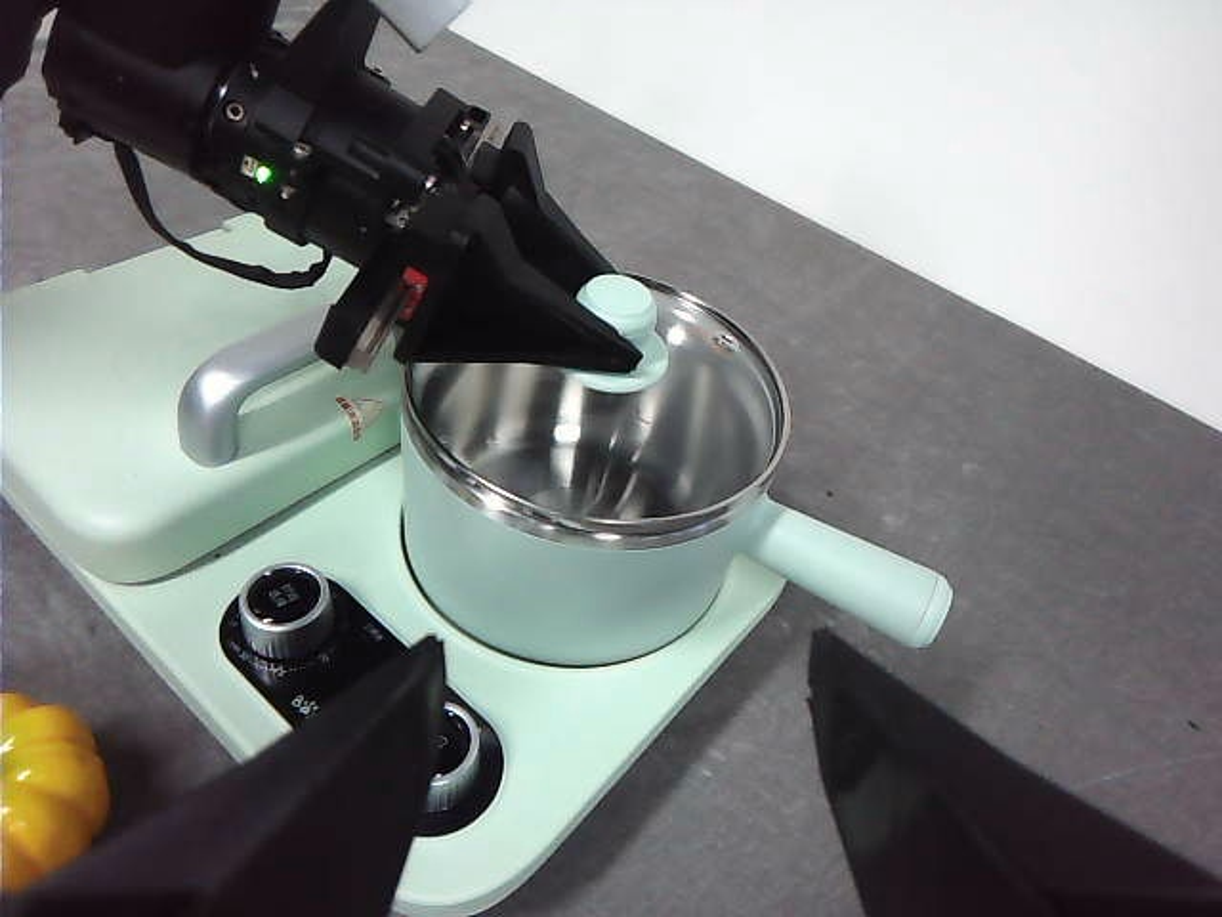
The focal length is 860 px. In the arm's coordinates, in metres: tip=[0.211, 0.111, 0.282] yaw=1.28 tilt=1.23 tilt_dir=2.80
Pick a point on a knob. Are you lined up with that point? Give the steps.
Knob: pixel (621, 308)
Where the gripper would land, going straight down: below the picture
Error right in the picture: about 0.007 m
Error up in the picture: about 0.208 m
Picture right, in the arm's axes = (cos(yaw), sin(yaw)) = (cos(1.28), sin(1.28)) = (0.287, 0.958)
Picture up, in the arm's axes = (-sin(yaw), cos(yaw)) = (-0.958, 0.287)
Move = error right * picture right + error up * picture up = 0.007 * (0.287, 0.958) + 0.208 * (-0.958, 0.287) = (-0.197, 0.066) m
New position = tip + move = (0.211, 0.111) + (-0.197, 0.066) = (0.014, 0.177) m
Distance to move = sqrt((-0.197)^2 + 0.066^2) = 0.208 m
Lined up (within 0.02 m)? 0.208 >= 0.02, so no
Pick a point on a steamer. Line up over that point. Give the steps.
Steamer: pixel (556, 554)
Where the gripper would land, going straight down: below the picture
Error right in the picture: about -0.008 m
Error up in the picture: about 0.132 m
Picture right, in the arm's axes = (cos(yaw), sin(yaw)) = (cos(1.28), sin(1.28)) = (0.287, 0.958)
Picture up, in the arm's axes = (-sin(yaw), cos(yaw)) = (-0.958, 0.287)
Move = error right * picture right + error up * picture up = -0.008 * (0.287, 0.958) + 0.132 * (-0.958, 0.287) = (-0.129, 0.030) m
New position = tip + move = (0.211, 0.111) + (-0.129, 0.030) = (0.082, 0.141) m
Distance to move = sqrt((-0.129)^2 + 0.030^2) = 0.132 m
Lined up before moving (within 0.02 m)? 0.132 >= 0.02, so no
